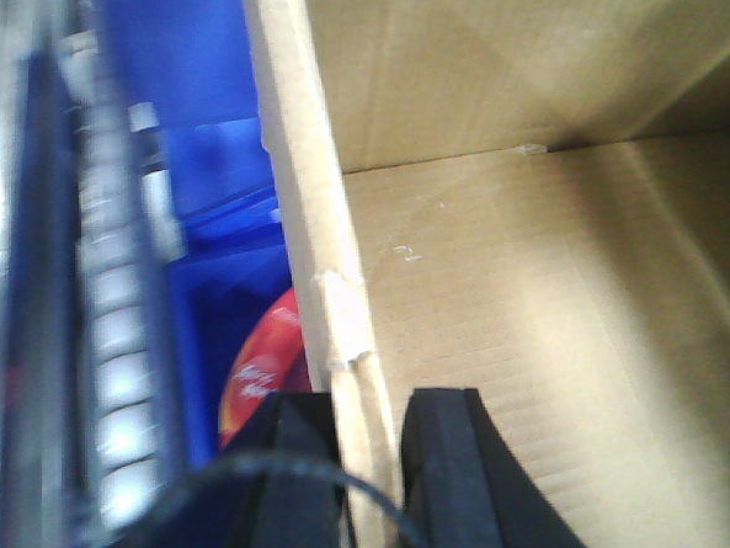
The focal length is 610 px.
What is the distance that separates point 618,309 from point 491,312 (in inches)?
2.91

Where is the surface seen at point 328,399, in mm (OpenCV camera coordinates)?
(-6, 22, 105)

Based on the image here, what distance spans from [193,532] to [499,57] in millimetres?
266

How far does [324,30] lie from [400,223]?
131 millimetres

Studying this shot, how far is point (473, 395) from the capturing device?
106 mm

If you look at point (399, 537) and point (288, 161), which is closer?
point (399, 537)

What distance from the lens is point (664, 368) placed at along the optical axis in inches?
13.07

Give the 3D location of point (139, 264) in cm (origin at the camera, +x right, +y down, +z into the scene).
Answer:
(-16.6, -0.7, 44.9)

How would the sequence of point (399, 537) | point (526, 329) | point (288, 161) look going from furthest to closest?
point (526, 329)
point (288, 161)
point (399, 537)

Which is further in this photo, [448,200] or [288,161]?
[448,200]

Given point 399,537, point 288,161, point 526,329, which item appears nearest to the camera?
point 399,537

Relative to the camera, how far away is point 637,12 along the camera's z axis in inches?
10.87

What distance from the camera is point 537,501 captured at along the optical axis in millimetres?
83

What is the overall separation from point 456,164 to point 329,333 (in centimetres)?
27.9

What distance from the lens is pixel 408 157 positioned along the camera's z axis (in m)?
0.350

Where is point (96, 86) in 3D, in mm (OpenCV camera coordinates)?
(-230, -161, 520)

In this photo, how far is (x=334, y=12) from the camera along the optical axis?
0.760 ft

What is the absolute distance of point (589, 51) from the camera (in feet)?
0.973

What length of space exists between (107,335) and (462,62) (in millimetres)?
295

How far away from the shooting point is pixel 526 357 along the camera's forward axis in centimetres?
32.0

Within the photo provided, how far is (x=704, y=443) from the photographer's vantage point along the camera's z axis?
0.317m

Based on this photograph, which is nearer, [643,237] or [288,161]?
[288,161]
